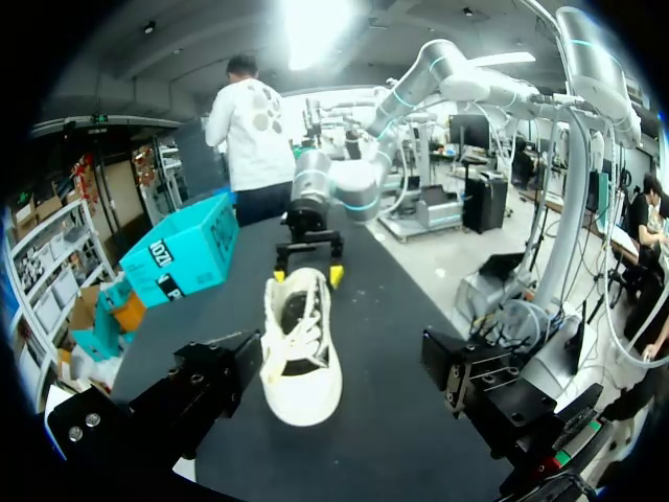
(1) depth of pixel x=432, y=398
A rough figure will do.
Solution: 21 centimeters.
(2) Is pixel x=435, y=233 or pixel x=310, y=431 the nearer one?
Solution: Pixel x=310, y=431.
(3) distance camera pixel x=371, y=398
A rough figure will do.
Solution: 23 centimeters.
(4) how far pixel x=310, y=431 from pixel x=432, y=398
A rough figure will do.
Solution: 15 centimeters.
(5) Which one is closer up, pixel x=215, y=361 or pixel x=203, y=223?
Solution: Pixel x=215, y=361.
